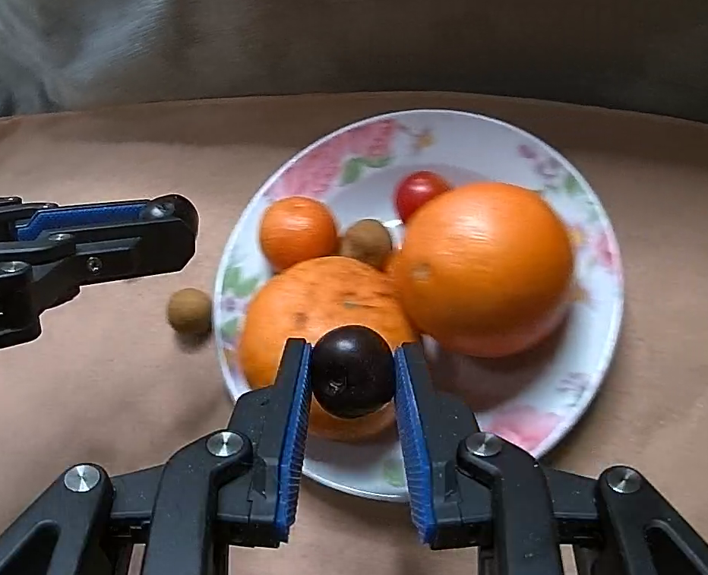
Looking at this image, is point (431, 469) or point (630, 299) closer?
point (431, 469)

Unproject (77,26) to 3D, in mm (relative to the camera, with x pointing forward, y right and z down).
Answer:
(238, -188, -170)

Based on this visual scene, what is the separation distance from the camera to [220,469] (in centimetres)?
7.3

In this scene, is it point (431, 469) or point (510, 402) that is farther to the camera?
point (510, 402)

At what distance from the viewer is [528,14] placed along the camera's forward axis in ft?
0.57

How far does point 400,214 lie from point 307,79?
0.337 ft

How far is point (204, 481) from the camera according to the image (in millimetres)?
69

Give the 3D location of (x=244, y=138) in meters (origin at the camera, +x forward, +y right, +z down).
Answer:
(0.285, -0.071, -0.095)

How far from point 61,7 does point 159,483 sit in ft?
1.03

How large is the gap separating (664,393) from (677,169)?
0.11 metres

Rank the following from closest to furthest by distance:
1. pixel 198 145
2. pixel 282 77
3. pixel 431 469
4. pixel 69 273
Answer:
pixel 431 469 → pixel 69 273 → pixel 282 77 → pixel 198 145

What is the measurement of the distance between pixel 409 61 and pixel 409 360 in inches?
6.86

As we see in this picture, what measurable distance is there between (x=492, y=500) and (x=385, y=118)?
196mm

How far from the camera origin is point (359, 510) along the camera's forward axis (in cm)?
18.6

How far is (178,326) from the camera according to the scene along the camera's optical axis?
9.12 inches

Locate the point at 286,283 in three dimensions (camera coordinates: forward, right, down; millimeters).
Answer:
(169, -24, -1)

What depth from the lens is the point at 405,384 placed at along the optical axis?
0.10 meters

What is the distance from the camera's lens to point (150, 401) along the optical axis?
0.23 m

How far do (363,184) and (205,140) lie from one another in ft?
0.43

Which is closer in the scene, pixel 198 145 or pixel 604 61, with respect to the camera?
pixel 604 61

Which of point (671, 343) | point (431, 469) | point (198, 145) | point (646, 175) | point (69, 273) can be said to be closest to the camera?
point (431, 469)

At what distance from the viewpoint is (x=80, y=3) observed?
221 millimetres

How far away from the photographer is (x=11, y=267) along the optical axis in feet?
0.30
